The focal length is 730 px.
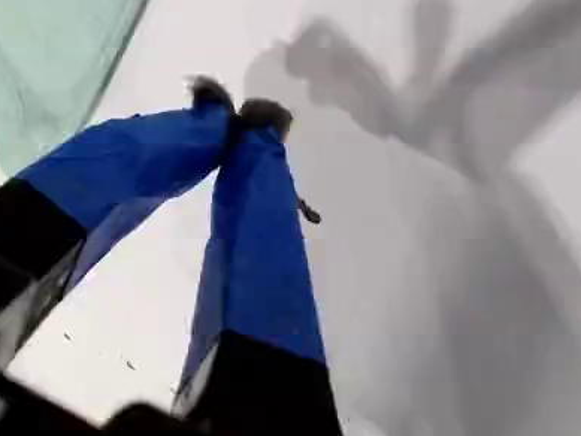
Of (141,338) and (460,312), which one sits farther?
(141,338)

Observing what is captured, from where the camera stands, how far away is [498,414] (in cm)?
16.9

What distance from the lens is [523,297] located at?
15.9 cm

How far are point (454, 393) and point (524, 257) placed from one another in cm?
3.8

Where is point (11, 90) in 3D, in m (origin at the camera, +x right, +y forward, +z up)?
(-0.109, 0.277, 0.050)

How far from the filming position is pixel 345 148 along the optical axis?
7.04 inches

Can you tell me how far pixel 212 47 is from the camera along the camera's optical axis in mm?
200

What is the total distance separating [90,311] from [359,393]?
4.65 inches

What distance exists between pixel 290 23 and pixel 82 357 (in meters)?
0.160

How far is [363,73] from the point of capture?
171 millimetres

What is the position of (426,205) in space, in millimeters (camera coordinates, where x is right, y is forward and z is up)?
(30, 168, 3)

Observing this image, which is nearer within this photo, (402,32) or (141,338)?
(402,32)

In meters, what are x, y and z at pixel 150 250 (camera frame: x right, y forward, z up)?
(-0.046, 0.237, -0.011)

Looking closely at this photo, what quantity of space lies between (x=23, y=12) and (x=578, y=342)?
212 millimetres

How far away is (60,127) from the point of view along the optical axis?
259mm

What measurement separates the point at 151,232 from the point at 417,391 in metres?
0.099

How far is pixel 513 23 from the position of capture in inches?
5.80

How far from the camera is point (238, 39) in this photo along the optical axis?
19.4 cm

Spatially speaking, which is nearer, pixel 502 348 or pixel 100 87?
pixel 502 348

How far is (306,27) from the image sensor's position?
17.9cm

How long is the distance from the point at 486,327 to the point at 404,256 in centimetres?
2.4
